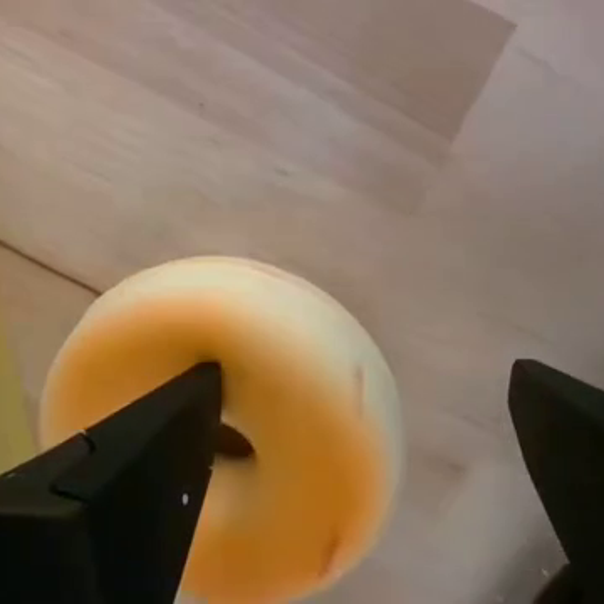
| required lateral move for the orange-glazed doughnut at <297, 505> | Left |
